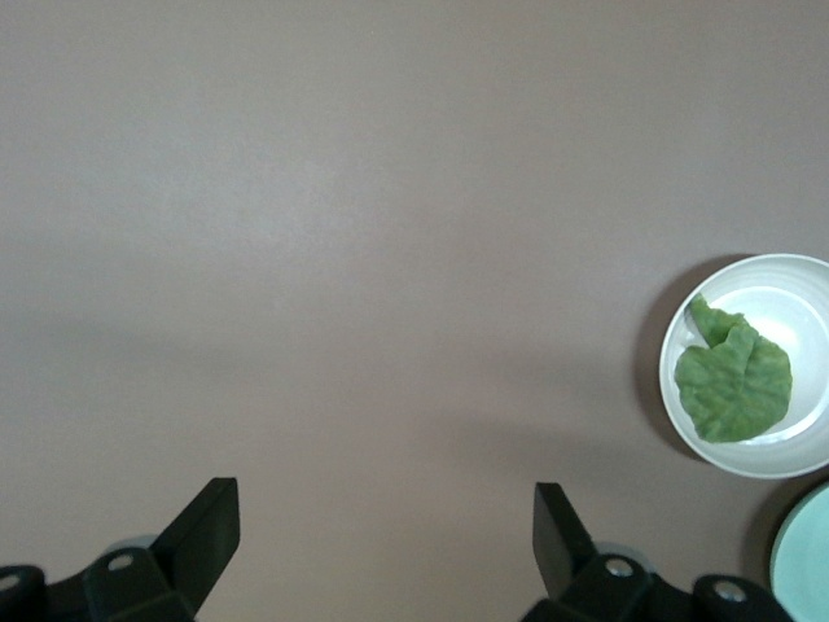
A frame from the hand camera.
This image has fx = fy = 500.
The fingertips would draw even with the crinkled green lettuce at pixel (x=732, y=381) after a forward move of 0.28 meters.
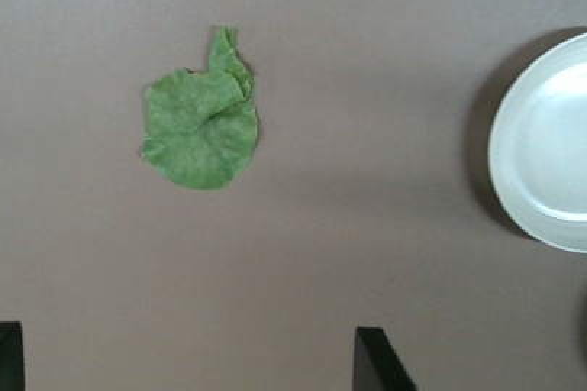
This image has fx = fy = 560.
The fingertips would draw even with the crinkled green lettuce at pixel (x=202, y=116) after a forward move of 0.33 meters.
